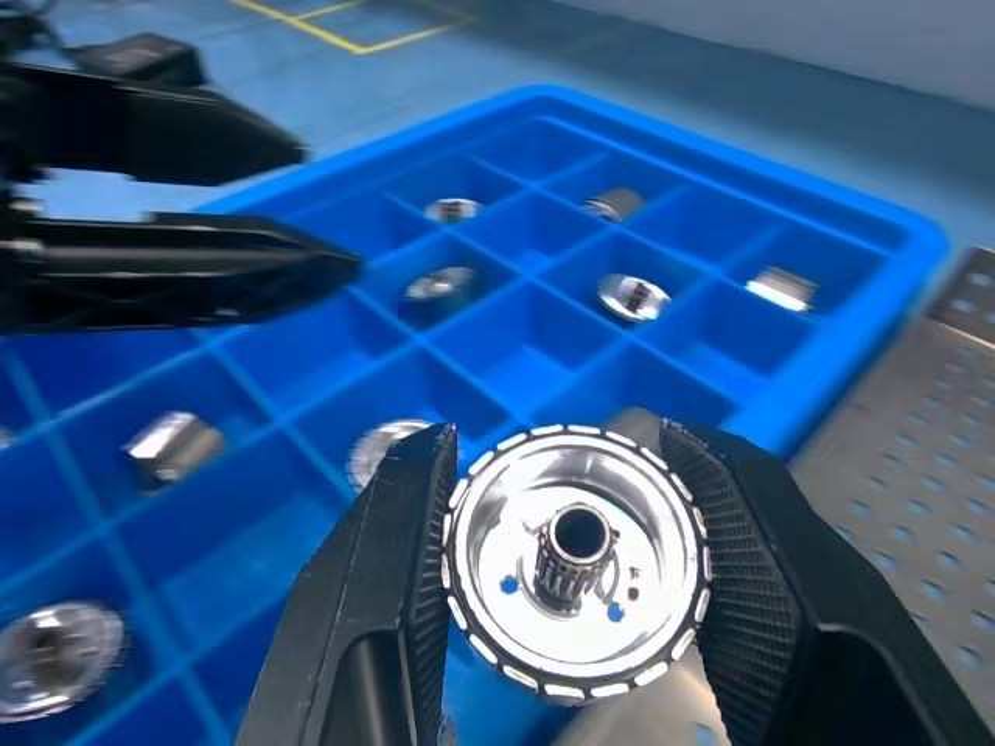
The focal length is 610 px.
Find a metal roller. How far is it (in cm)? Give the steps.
Location: (572, 555)
Edges: (576, 428), (576, 703)
Span in the image = 703 - 428 = 275 px
Real span ≈ 3.8 cm
Depth = focal length · real span / span in the image = 610 · 3.8 / 275 = 8.4 cm
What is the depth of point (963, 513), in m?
0.224
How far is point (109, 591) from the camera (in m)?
0.180
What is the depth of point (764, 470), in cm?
8.2
